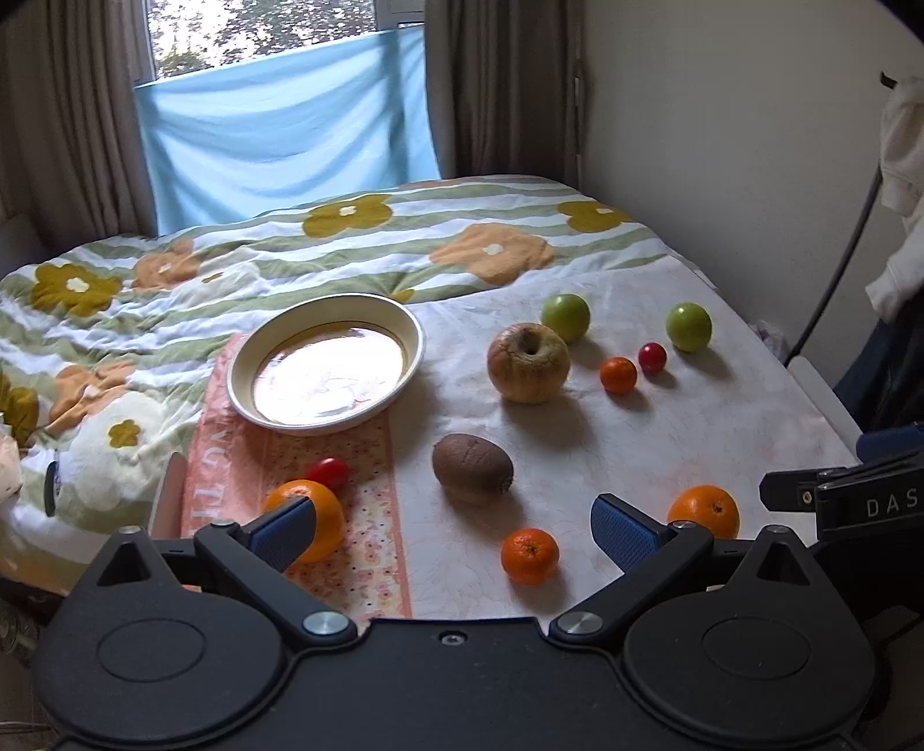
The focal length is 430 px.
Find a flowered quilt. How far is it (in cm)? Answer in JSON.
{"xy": [259, 254], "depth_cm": 99.4}
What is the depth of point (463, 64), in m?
1.17
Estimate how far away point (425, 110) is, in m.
1.38
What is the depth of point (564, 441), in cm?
35.7
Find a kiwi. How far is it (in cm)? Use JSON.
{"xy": [472, 468], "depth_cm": 30.2}
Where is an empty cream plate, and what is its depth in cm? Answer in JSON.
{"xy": [413, 338], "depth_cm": 41.8}
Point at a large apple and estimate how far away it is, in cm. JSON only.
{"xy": [529, 362], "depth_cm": 34.8}
